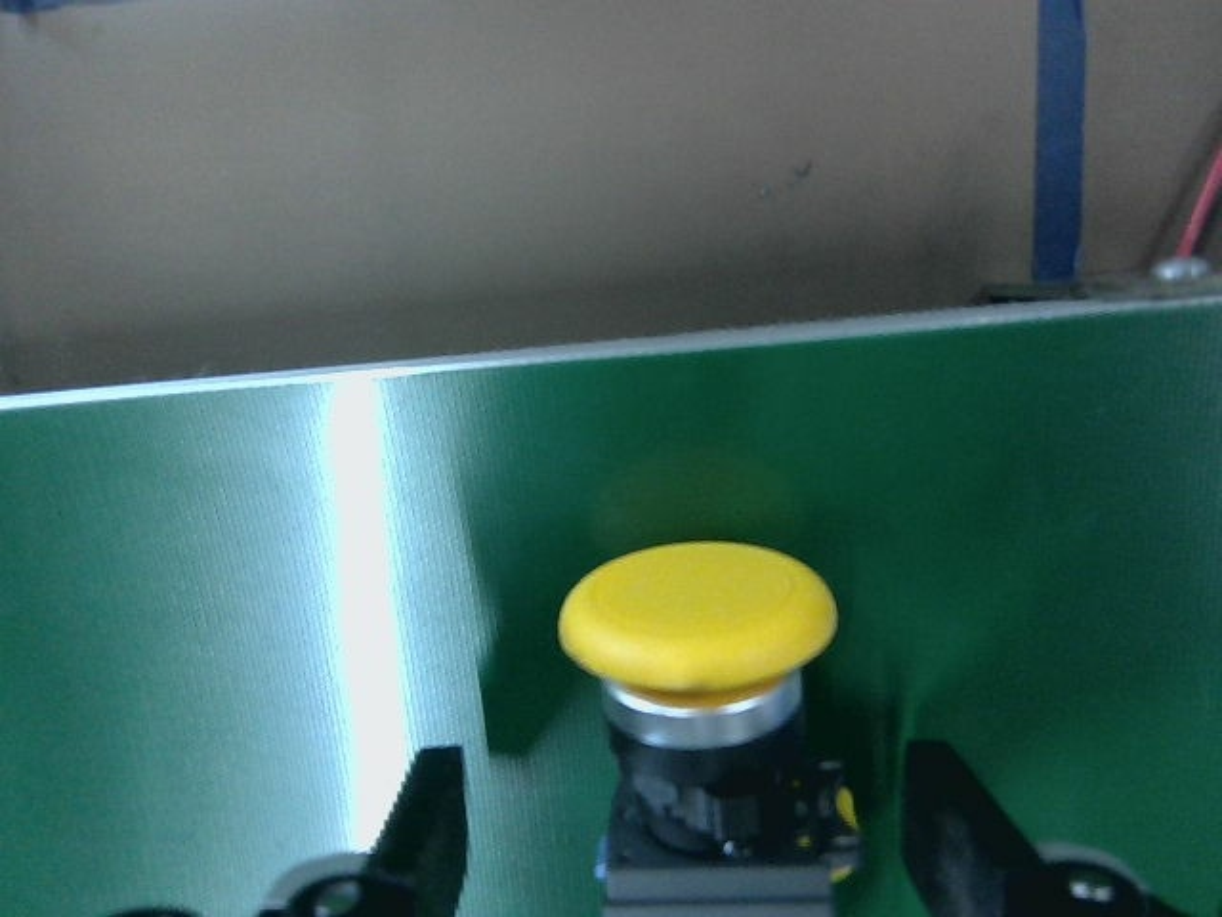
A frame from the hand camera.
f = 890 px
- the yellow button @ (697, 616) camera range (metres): 0.130
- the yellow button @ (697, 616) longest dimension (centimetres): 4.2
